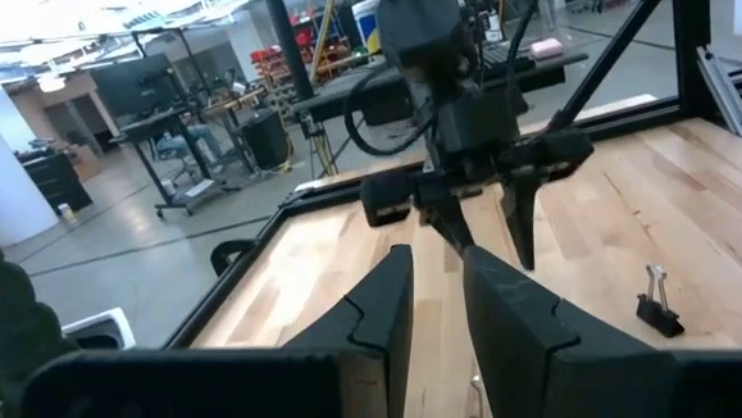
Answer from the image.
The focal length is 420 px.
(1) Someone behind the camera is looking at the black metal binder clip seen at column 658, row 316. Which way should they turn their head to see the cactus seen at column 26, row 340, right or left?
Solution: Left
(2) In a mirrored, selfie-style preview of this shot, which way from the cactus seen at column 26, row 340 is the black metal binder clip seen at column 658, row 316: right or left?
Solution: Left
